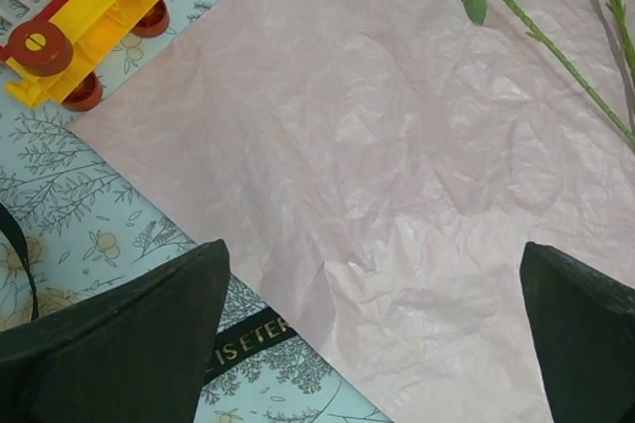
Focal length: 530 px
Q: If the goal is clearance from the stem located at [539, 35], is the correct sideways move for the gripper right or left?
A: Left
Q: Is the paper located at [355, 133] to the right of the stem located at [539, 35] or to the left of it, in the image?
A: Left
Q: Judging by the image, which way, down or up, should the stem located at [539, 35] go to reach the paper located at [355, 133]?
A: Down
